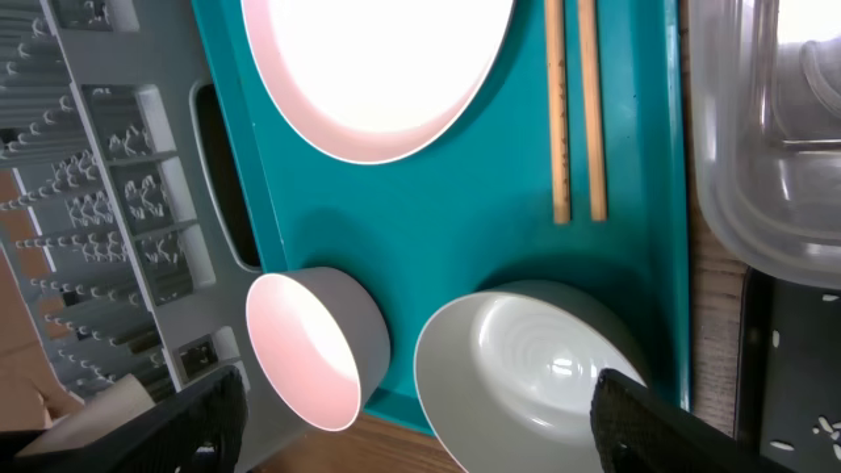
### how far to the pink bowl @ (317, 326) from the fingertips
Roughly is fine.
approx. 27cm

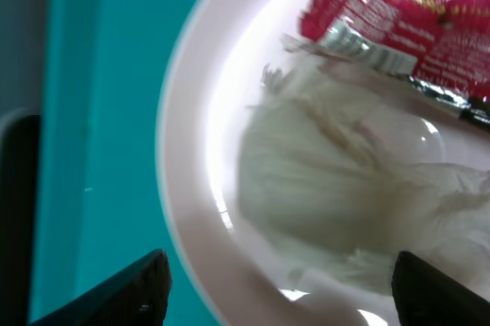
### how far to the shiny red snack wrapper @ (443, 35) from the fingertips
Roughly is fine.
approx. 9cm

